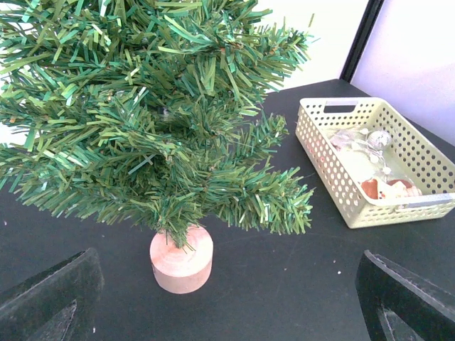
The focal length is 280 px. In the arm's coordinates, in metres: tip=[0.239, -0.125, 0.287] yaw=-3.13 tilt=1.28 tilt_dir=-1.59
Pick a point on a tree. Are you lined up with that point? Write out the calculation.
Tree: at (133, 94)
Spot straight below the gripper: below the image
Error right in the image ≈ -0.061 m
Error up in the image ≈ 0.109 m
Image right, in the arm's axes = (cos(yaw), sin(yaw)) = (cos(-3.13), sin(-3.13)) = (-1.000, -0.012)
Image up, in the arm's axes = (-sin(yaw), cos(yaw)) = (0.012, -1.000)
Move = error right × image right + error up × image up = -0.061 × (-1.000, -0.012) + 0.109 × (0.012, -1.000) = (0.062, -0.108) m
New position = tip + move = (0.239, -0.125) + (0.062, -0.108) = (0.301, -0.233) m
Length of the move = √(0.062² + (-0.108)²) = 0.125 m
Lined up (within 0.02 m)? 0.125 ≥ 0.02, so no
